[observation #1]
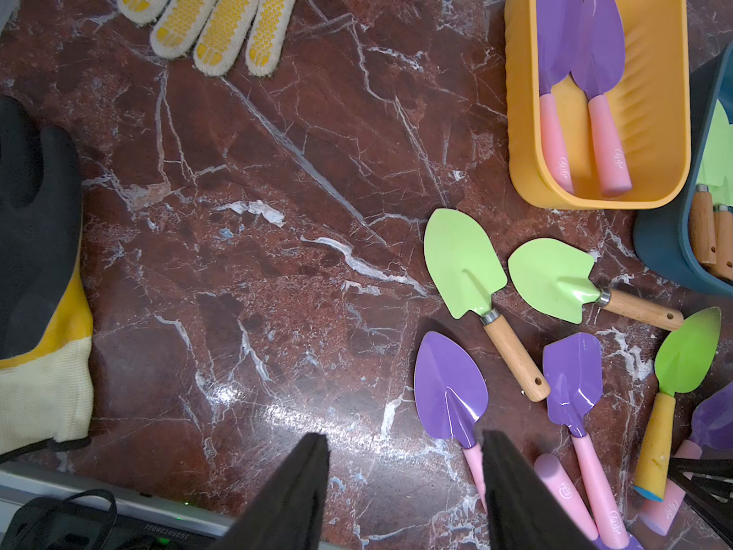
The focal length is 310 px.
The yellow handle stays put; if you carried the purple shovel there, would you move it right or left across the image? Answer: Right
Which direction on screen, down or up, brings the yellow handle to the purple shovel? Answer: Up
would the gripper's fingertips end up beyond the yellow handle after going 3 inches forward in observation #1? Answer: No
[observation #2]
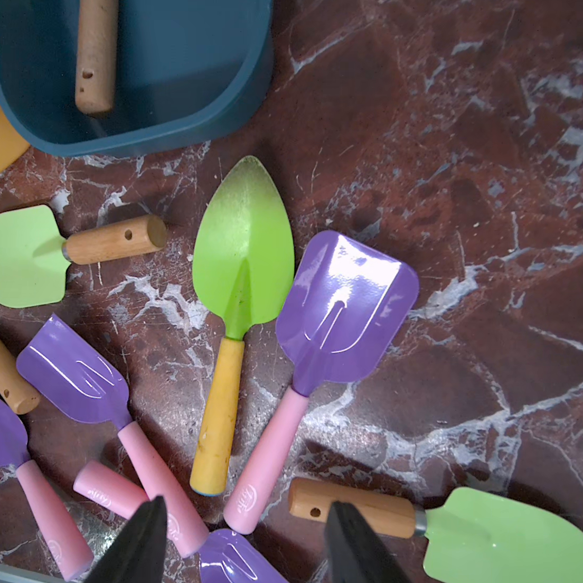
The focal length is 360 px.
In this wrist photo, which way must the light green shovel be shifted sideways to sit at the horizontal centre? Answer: Left
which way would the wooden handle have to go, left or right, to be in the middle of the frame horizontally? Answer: Right
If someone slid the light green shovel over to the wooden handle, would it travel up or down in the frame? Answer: Up
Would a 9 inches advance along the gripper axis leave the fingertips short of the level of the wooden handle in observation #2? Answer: No
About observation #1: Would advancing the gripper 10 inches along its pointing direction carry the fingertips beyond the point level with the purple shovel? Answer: Yes
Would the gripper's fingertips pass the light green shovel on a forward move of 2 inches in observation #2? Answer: No
